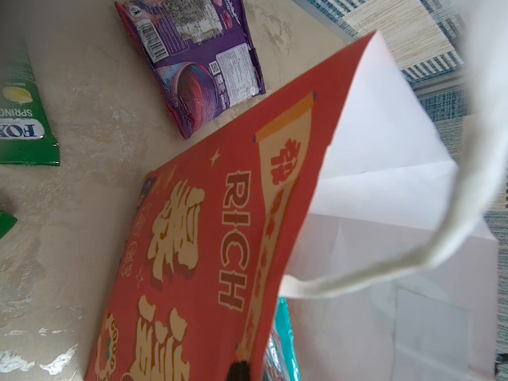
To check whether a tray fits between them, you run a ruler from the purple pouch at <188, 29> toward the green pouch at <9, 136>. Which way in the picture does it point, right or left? left
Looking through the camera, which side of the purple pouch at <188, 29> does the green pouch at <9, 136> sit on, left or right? left
